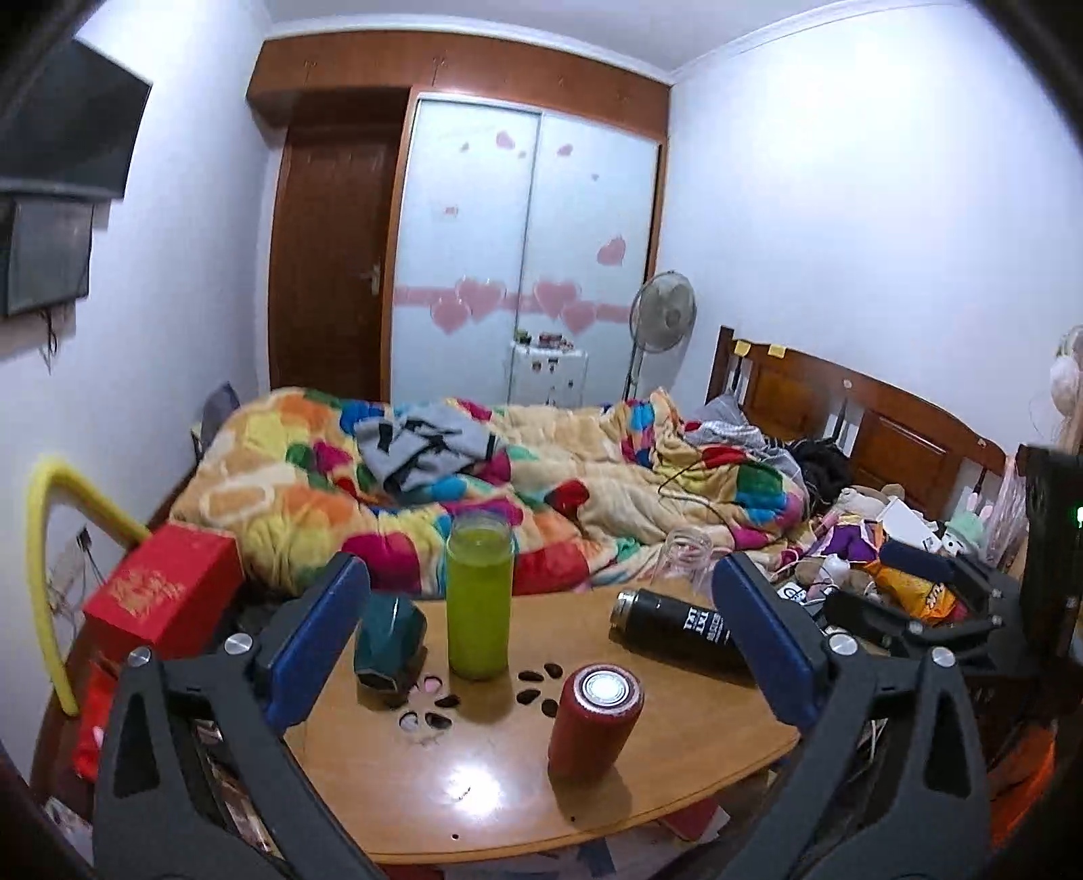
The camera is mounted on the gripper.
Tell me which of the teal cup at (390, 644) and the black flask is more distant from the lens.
the black flask
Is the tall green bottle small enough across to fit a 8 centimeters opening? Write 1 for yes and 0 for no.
1
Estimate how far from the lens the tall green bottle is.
35.4 centimeters
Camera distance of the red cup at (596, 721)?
23.4 centimeters
